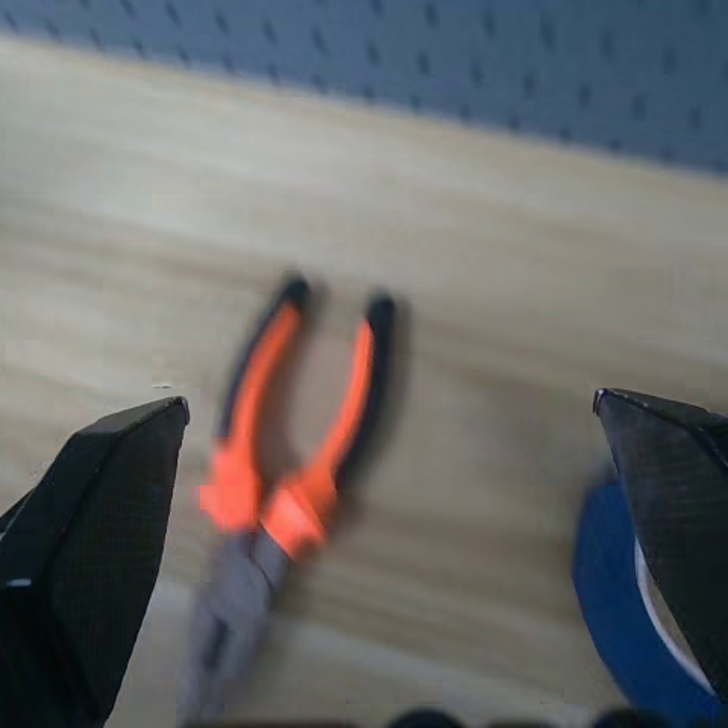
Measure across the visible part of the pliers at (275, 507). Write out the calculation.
Physical size ≈ 4.2 cm
Edge pixels: (206, 484), (327, 524)
Size in the image = √((327 − 206)² + (524 − 484)²) = 127 px
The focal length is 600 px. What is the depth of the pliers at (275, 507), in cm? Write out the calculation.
Distance = focal length × physical size / size in the image = 600 × 4.2 / 127 = 19.8 cm
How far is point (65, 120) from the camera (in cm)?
28.1
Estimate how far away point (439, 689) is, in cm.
18.2
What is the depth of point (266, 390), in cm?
22.0
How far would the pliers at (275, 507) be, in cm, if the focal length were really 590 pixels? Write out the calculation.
Distance = focal length × physical size / size in the image = 590 × 4.2 / 127 = 19.5 cm
